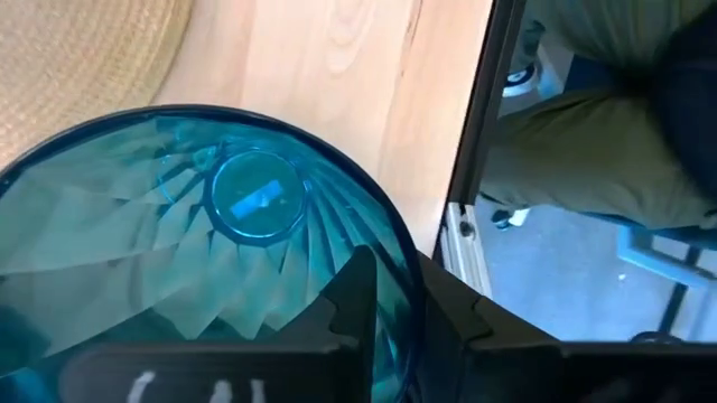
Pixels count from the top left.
As far as I can tell, the point at (644, 149) is 516 millimetres from the camera.
The camera sees the point at (542, 367) at a depth of 38 millimetres.
As far as I can tell, the point at (176, 18) is 191 millimetres from the camera.
The point at (577, 235) has a depth from the camera of 1407 millimetres.
Looking through the camera, the point at (391, 25) is about 215 millimetres away.
From the lens, the point at (333, 73) is about 215 millimetres away.
The distance between the lens and the point at (623, 159) is 525 millimetres.
From the point at (176, 18) to the point at (542, 367) it is 225 millimetres.
